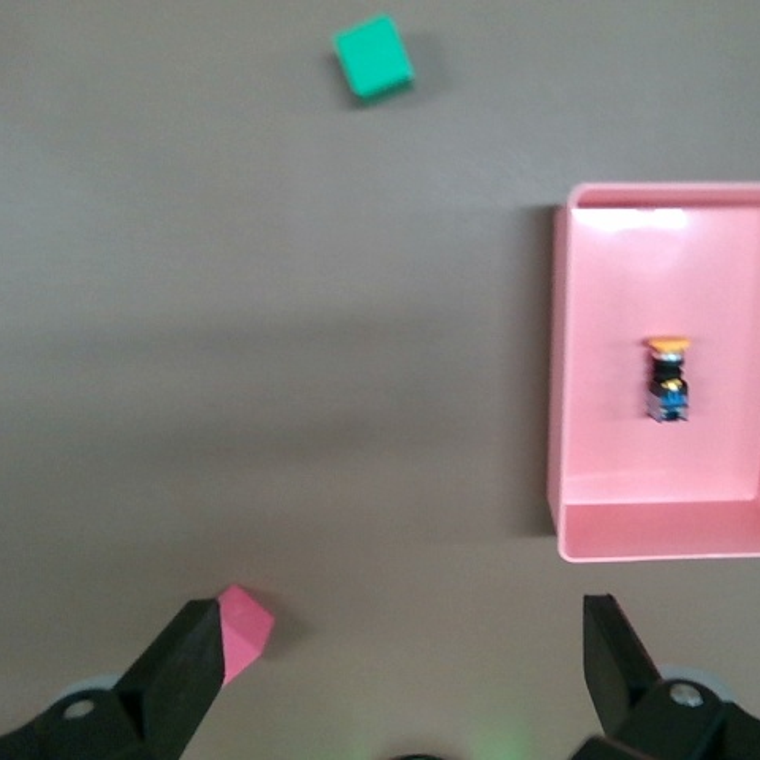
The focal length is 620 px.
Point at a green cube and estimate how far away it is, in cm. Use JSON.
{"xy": [371, 51], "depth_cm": 49.7}
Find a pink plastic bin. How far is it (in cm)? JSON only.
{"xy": [748, 269], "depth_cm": 58.5}
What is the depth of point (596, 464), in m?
0.629
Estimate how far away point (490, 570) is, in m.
0.654
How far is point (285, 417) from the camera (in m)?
0.612
